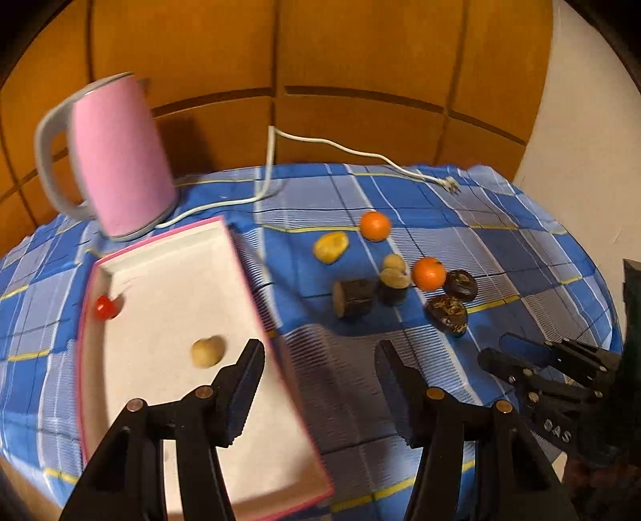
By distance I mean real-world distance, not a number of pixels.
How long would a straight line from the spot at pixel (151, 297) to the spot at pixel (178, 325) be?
5.8 cm
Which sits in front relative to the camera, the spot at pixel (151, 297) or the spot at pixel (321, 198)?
The spot at pixel (151, 297)
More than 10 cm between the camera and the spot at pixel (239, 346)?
Yes
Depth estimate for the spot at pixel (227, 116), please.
36.3 cm
